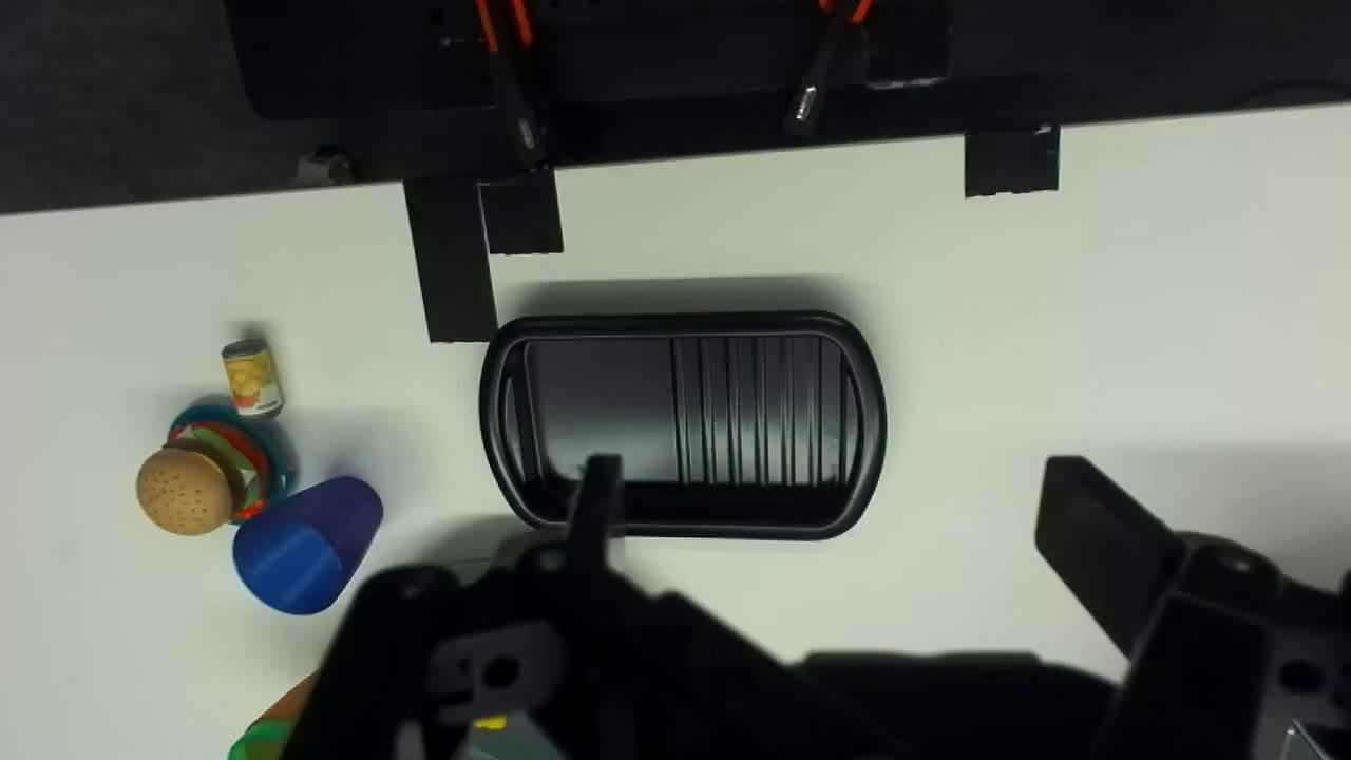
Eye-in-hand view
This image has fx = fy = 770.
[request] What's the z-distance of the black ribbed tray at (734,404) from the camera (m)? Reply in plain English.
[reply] In this image, the depth of the black ribbed tray at (734,404) is roughly 0.506 m.
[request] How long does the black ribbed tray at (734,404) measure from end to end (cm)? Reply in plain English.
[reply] The longest side of the black ribbed tray at (734,404) is approximately 26.1 cm.
